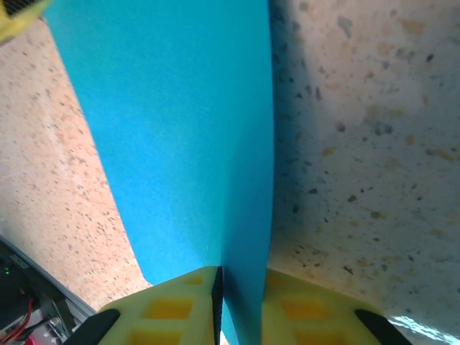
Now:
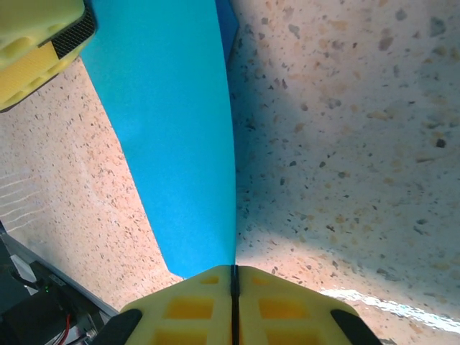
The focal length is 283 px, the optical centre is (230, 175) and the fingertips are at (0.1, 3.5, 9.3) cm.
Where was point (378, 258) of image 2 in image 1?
[403, 311]
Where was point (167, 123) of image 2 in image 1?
[155, 118]
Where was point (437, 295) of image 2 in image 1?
out of view
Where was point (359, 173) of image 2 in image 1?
[398, 217]
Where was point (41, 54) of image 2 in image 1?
out of view
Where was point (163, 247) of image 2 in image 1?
[137, 253]
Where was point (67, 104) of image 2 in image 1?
[33, 75]
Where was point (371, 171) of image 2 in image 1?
[416, 217]
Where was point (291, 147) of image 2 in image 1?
[314, 172]
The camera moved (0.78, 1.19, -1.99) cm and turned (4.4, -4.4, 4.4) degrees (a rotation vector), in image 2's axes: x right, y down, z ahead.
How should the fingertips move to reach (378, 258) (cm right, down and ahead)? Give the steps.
In image 1: (403, 311)
Lens distortion: small
Without the rotation = (403, 311) rotated by (-4.4, 4.4, -4.4) degrees = (455, 331)
Disparity in x = 455 − 378 = 77 px
Pixels from centre = 455 − 230 = 225 px
Depth = (focal length × move right − pixels from centre × move ahead) ÷ disparity = (283 × 0.78 − 225 × (-1.99)) ÷ 77 = (220.74 − (-447.75)) ÷ 77 = 668.49 ÷ 77 = 8.7 cm
Right of the camera = (x − centre x) × depth ÷ focal length = (378 − 230) × 8.7 ÷ 283 = 4.5 cm
Down from the camera = (y − centre y) × depth ÷ focal length = (258 − 175) × 8.7 ÷ 283 = 2.6 cm
Offset = (right, down, depth) − fingertips = (4.5, 2.6, 8.7) − (0.1, 3.5, 9.3) = (4.4, -0.9, -0.6) cm
Is that point where the fingertips would close? maybe
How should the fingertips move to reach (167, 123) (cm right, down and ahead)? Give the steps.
In image 1: (155, 118)
Lens distortion: small
Without the rotation = (155, 118) rotated by (-4.4, 4.4, -4.4) degrees = (175, 146)
Disparity in y = 146 − 123 = 23 px
Pixels from centre = 146 − 175 = -29 px
Depth = (focal length × move down − pixels from centre × move ahead) ÷ disparity = (283 × 1.19 − (-29) × (-1.99)) ÷ 23 = (336.77 − 57.71) ÷ 23 = 279.06 ÷ 23 = 12.1 cm
Right of the camera = (x − centre x) × depth ÷ focal length = (167 − 230) × 12.1 ÷ 283 = -2.7 cm
Down from the camera = (y − centre y) × depth ÷ focal length = (123 − 175) × 12.1 ÷ 283 = -2.2 cm
Offset = (right, down, depth) − fingertips = (-2.7, -2.2, 12.1) − (0.1, 3.5, 9.3) = (-2.8, -5.7, 2.8) cm
Is that point where the fingertips would close? no
